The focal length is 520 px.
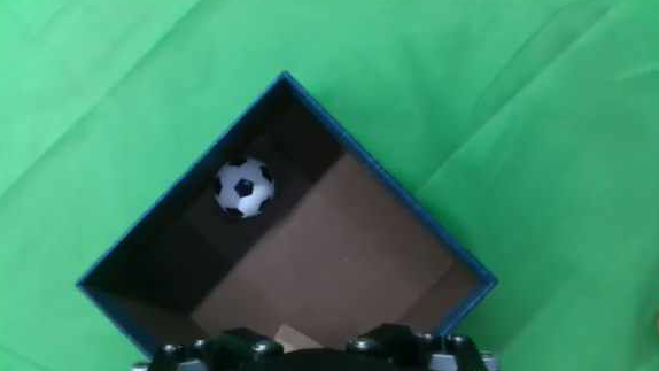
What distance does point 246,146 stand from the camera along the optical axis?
318 mm

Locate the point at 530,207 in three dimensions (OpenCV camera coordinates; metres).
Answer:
(0.125, 0.014, 0.325)

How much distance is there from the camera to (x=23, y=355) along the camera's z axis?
0.327m

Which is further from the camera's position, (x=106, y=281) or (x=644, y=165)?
(x=644, y=165)

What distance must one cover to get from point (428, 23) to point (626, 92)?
129 mm

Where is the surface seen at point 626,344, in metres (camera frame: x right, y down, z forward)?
(0.184, 0.098, 0.325)

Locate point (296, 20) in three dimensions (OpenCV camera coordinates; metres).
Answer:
(-0.021, -0.103, 0.325)

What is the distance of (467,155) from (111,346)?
9.99 inches

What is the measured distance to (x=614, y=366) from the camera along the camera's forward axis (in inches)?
12.79

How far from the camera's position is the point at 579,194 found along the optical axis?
12.79 inches

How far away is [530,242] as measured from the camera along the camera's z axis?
32.5 cm

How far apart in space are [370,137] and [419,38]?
69mm

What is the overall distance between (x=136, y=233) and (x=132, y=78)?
116mm

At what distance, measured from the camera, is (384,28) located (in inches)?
12.81

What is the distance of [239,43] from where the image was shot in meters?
0.326

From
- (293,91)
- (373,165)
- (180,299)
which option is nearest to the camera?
(373,165)

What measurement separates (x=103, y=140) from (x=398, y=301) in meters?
0.210

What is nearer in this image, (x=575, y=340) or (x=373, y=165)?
(x=373, y=165)

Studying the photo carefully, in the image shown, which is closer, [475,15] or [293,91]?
[293,91]

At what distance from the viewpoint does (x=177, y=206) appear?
0.291 m

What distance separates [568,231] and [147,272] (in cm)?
26.2

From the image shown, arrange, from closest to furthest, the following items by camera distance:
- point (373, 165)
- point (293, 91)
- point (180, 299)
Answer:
point (373, 165), point (293, 91), point (180, 299)

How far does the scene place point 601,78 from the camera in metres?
0.325
